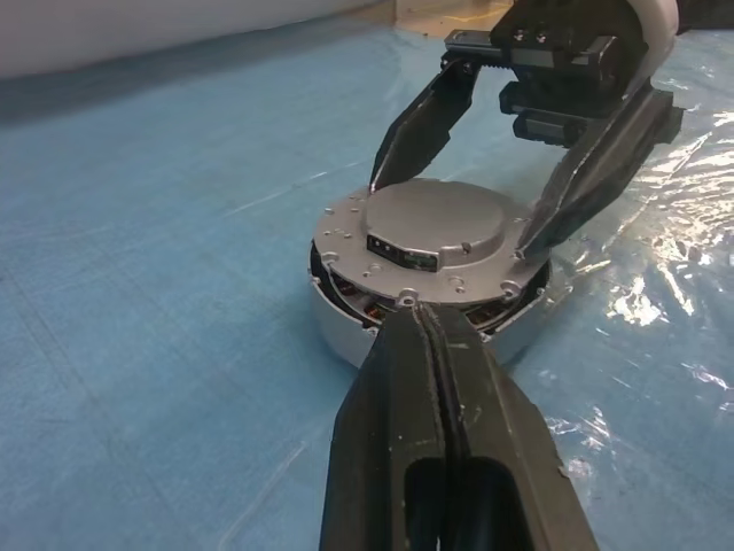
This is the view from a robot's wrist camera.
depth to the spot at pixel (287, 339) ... 191 millimetres
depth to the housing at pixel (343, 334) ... 159 millimetres
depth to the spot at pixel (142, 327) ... 198 millimetres
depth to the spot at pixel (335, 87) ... 448 millimetres
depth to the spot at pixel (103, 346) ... 190 millimetres
